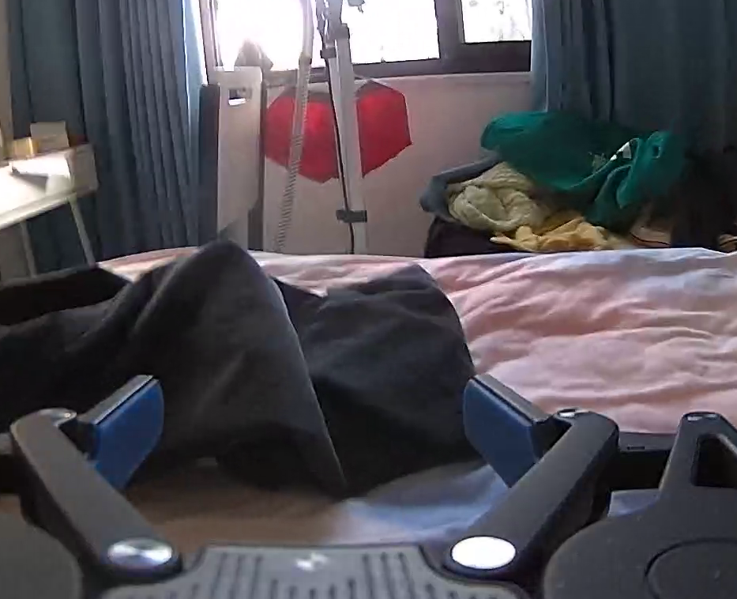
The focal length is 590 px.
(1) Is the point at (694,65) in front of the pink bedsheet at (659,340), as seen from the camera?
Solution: no
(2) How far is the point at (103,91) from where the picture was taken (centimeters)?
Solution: 191.9 centimeters
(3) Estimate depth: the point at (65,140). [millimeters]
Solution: 1850 millimeters
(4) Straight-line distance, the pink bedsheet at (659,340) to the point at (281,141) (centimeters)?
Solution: 120.3 centimeters
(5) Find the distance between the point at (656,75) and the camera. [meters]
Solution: 1.622 meters
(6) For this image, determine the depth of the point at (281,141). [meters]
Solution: 1.534 meters
